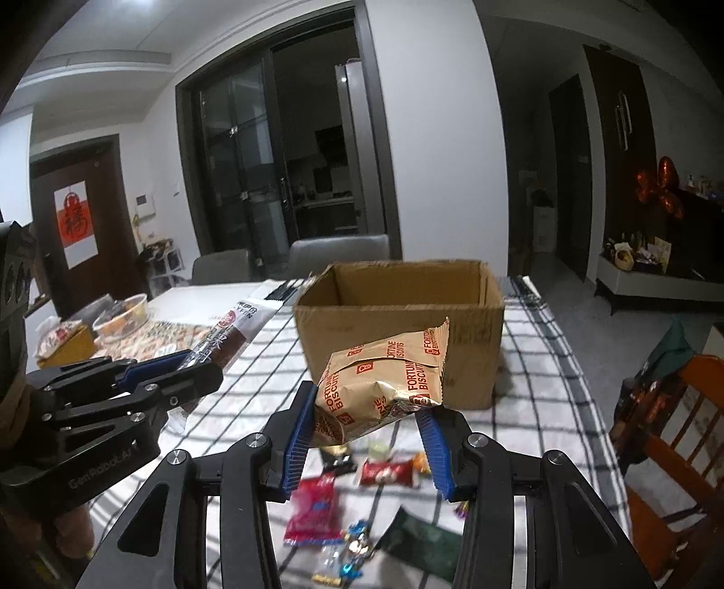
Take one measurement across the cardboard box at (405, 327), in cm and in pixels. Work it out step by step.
True size ≈ 22.6 cm
Opposite edges: (294, 316), (500, 338)
Apparent size = √((500 − 294)² + (338 − 316)²) = 207 px
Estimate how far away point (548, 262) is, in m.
2.700
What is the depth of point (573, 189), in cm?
218.5
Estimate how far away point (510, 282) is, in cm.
64.9
